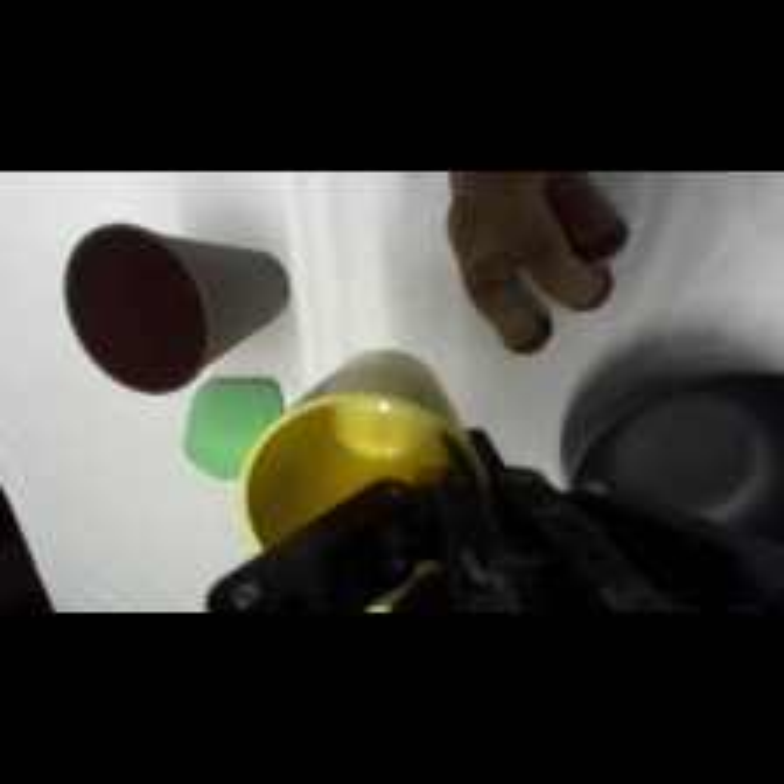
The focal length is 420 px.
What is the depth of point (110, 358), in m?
0.250
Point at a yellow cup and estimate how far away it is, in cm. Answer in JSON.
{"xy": [386, 435], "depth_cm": 20.1}
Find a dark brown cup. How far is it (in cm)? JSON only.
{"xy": [152, 313], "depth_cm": 28.3}
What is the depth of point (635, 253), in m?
0.284
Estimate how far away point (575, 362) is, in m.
0.316
